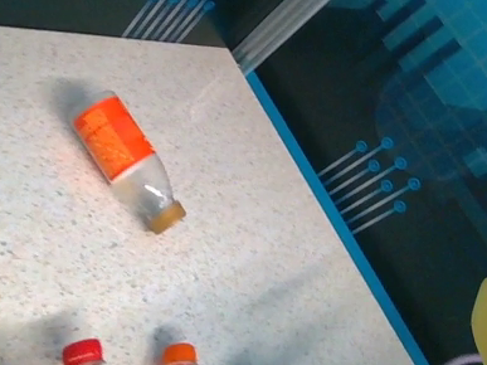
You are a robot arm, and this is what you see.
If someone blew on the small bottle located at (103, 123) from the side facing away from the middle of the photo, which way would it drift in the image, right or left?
right
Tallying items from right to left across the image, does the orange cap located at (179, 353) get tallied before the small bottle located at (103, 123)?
yes
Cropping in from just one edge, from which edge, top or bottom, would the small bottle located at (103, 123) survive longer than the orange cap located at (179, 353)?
bottom
